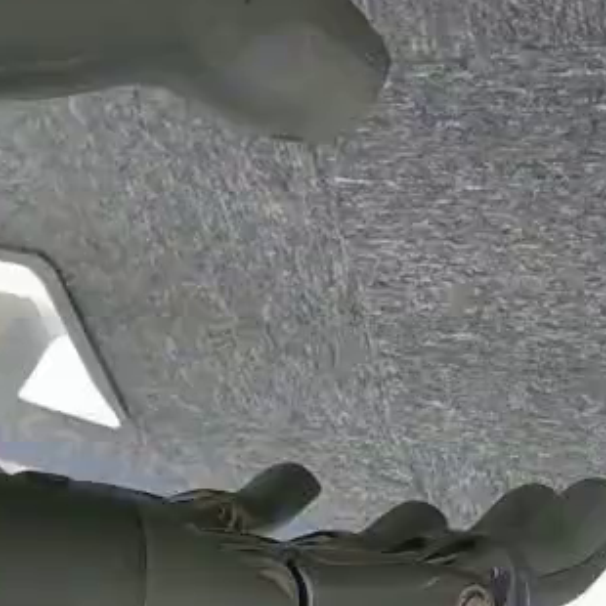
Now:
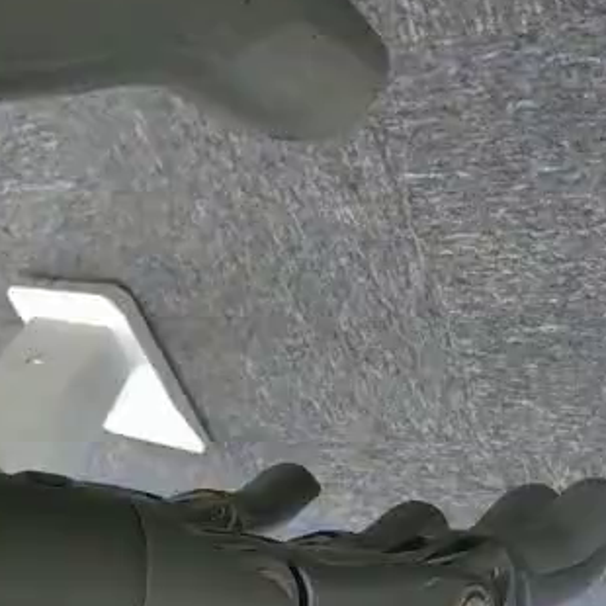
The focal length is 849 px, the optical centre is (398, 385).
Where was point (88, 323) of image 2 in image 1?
[9, 292]
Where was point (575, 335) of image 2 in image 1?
[487, 344]
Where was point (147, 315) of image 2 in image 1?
[69, 289]
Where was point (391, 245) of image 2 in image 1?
[318, 243]
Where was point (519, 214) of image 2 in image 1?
[441, 226]
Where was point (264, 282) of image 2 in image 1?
[190, 267]
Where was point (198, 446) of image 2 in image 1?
[113, 421]
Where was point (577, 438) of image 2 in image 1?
[484, 441]
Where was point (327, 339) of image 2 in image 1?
[249, 327]
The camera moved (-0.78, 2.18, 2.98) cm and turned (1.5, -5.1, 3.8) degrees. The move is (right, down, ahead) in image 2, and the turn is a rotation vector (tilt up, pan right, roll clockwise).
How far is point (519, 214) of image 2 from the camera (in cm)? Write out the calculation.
In image 1: (441, 226)
Lens distortion: small
With the camera's turn undone = (441, 226) rotated by (-1.5, 5.1, -3.8) degrees = (507, 243)
Shift in y = 243 - 214 = 29 px
Pixels from centre = 243 - 385 = -142 px
Depth = (focal length · move down - pixels from centre · move ahead) / shift = (849 · 2.18 - (-142) · 2.98) / 29 = (1850.82 - (-423.16)) / 29 = 2273.98 / 29 = 78.4 cm
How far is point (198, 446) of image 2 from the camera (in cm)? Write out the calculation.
In image 1: (113, 421)
Lens distortion: small
With the camera's turn undone = (113, 421) rotated by (-1.5, 5.1, -3.8) degrees = (198, 458)
Shift in y = 458 - 446 = 12 px
Pixels from centre = 458 - 385 = 73 px
Depth = (focal length · move down - pixels from centre · move ahead) / shift = (849 · 2.18 - 73 · 2.98) / 12 = (1850.82 - 217.54) / 12 = 1633.28 / 12 = 136.1 cm
